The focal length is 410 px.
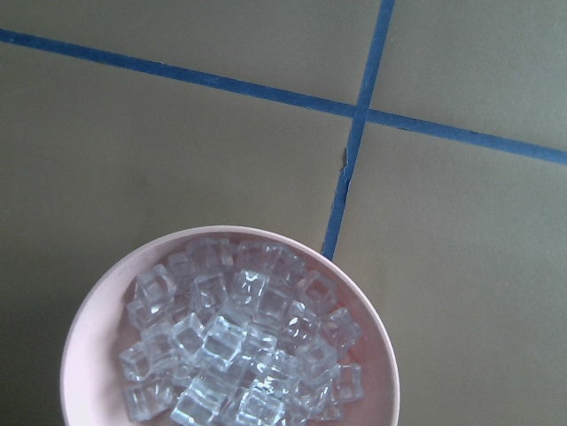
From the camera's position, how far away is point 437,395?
1.100 ft

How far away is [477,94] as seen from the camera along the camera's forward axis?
31.9 centimetres

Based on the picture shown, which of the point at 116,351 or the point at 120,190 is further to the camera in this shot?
the point at 120,190

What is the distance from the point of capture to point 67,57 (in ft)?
1.091

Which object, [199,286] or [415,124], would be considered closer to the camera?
[199,286]

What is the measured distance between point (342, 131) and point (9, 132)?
275mm

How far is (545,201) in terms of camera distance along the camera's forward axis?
322mm

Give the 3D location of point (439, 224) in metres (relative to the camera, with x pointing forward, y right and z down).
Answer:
(0.327, 0.124, 0.011)

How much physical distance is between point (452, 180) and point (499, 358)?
0.150 m

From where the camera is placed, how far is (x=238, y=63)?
0.327m

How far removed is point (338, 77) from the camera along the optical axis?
323mm

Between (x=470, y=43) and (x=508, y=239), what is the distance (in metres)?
0.156

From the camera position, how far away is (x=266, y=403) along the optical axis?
0.263 meters

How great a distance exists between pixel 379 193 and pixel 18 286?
0.312 m

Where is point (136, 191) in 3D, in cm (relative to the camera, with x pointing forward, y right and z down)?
(33.7, -12.1, -1.7)

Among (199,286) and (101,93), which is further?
(101,93)

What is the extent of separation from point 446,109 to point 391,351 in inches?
7.61

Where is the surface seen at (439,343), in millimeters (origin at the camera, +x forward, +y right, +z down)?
(333, 126, 107)

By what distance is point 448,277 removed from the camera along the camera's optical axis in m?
0.329

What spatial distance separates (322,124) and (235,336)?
174 mm

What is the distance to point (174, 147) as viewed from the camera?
333 mm
